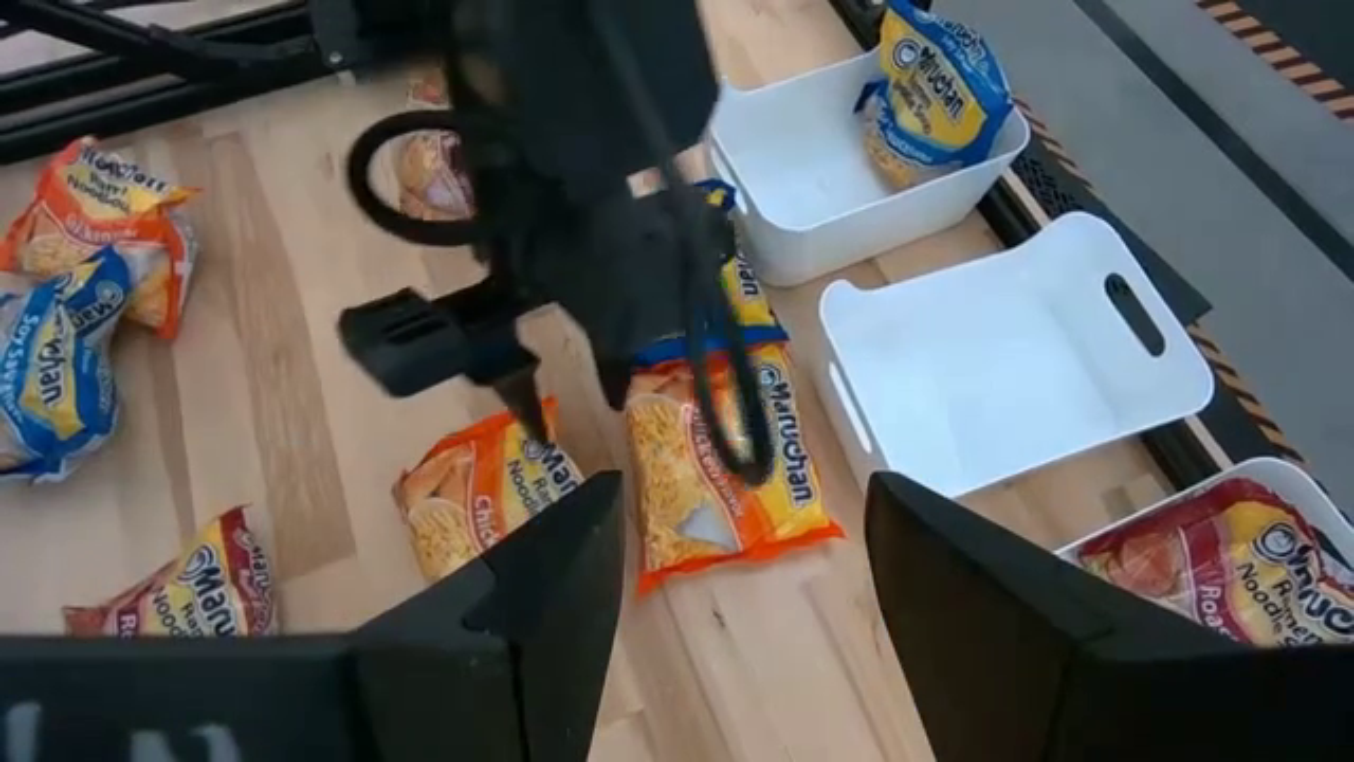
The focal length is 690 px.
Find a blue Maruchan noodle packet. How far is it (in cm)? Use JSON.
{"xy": [58, 316], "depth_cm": 40.8}
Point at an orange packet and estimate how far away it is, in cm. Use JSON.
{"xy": [100, 204], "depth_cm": 45.2}
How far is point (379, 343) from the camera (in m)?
0.26
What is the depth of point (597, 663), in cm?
8.6
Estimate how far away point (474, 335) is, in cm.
27.4
